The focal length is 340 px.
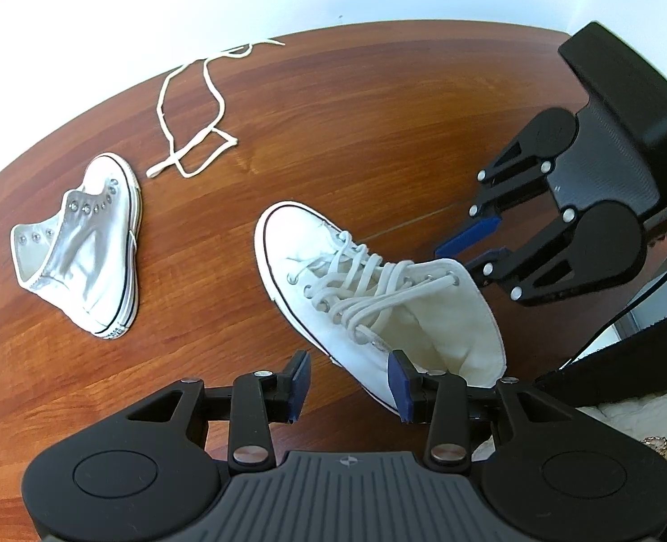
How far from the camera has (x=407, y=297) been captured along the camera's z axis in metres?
0.208

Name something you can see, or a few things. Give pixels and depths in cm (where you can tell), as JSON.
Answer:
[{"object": "black cable", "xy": [620, 314]}, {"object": "round wooden table", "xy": [387, 116], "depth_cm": 43.4}, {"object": "loose white lace", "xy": [201, 136]}, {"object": "white high-top shoe", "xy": [365, 287], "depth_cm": 24.5}, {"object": "white quilted cloth", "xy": [647, 422]}]

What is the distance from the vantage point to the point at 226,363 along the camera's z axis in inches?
11.61

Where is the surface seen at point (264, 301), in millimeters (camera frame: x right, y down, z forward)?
(-67, 29, 321)

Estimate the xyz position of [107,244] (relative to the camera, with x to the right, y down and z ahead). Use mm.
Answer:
(-228, -27, 283)

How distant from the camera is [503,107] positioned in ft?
1.535

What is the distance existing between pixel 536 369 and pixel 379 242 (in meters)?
0.220

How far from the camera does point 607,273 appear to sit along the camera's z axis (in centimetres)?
12.6

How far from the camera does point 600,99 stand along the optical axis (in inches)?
4.22

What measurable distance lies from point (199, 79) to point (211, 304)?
15.78 inches

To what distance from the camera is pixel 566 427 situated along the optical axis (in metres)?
0.057

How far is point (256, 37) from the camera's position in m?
0.519

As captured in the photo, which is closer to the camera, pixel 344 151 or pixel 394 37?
pixel 344 151

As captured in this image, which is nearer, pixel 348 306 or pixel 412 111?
pixel 348 306

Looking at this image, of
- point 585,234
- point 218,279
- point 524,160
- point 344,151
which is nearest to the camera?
point 585,234

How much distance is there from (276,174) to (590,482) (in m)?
0.395

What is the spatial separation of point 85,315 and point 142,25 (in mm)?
486

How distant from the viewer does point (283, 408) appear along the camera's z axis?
3.86 inches
